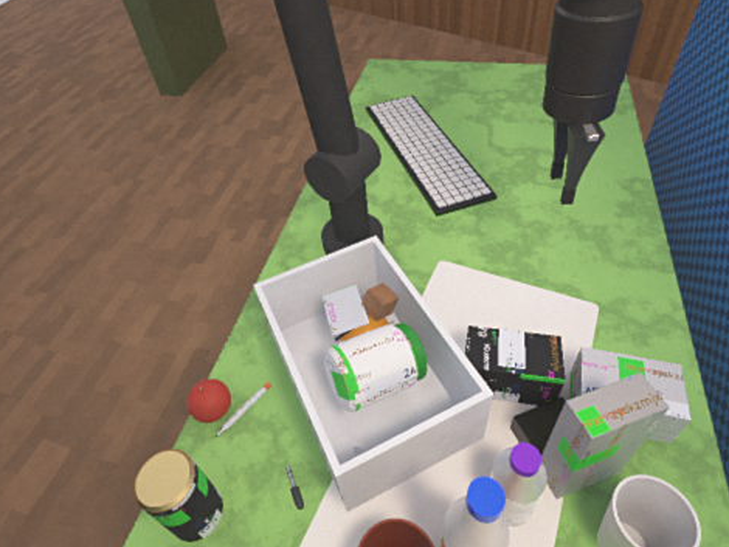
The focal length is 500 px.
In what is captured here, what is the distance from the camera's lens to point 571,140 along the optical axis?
50.5 cm

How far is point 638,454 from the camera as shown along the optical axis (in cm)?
65.1

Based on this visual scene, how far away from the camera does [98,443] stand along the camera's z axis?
1543mm

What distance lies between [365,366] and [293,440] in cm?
17.3

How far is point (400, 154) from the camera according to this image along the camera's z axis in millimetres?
1085

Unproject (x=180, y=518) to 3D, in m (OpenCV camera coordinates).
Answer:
(-0.202, 0.266, 0.559)

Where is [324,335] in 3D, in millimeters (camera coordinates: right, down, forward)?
(-64, 97, 797)

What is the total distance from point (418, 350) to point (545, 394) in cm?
18.4

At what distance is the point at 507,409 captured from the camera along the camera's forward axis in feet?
2.294

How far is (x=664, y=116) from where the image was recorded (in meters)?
1.307

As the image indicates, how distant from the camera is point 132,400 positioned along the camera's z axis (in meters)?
1.631

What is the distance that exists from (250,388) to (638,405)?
1.662ft

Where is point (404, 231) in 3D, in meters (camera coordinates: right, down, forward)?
(0.074, -0.081, 0.944)

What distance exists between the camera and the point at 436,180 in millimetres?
1011

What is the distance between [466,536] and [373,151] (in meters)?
0.541

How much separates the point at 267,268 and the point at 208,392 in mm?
280

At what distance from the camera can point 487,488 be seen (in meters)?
0.414
